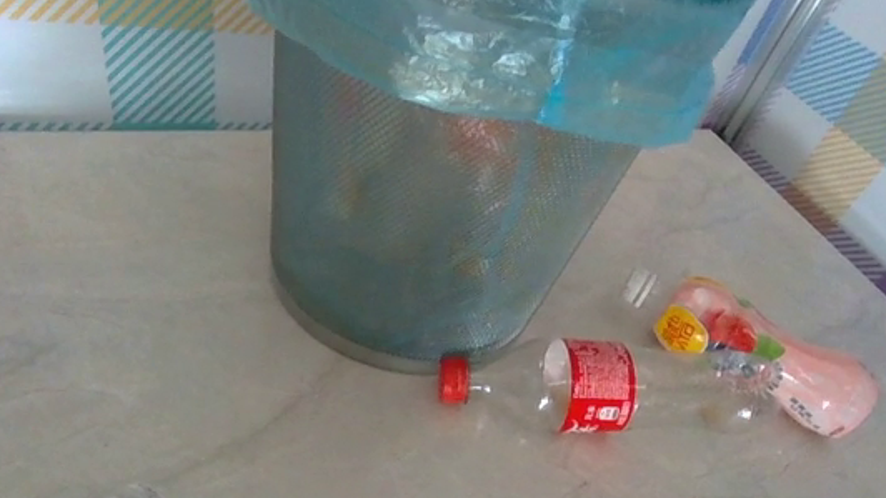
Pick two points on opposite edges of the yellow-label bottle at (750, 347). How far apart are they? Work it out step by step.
Physical size ≈ 17.3 cm
Endpoints: (665, 300), (870, 414)
Size in the image = √((870 - 665)² + (414 - 300)²) = 235 px
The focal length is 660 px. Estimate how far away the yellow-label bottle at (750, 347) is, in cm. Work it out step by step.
Distance from the camera = focal length × physical size / size in the image = 660 × 17.3 / 235 = 48.6 cm
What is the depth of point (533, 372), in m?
0.461
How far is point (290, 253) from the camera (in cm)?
43.1
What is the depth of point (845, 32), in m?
0.782
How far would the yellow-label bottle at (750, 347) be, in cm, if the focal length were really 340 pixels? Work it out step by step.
Distance from the camera = focal length × physical size / size in the image = 340 × 17.3 / 235 = 25.0 cm
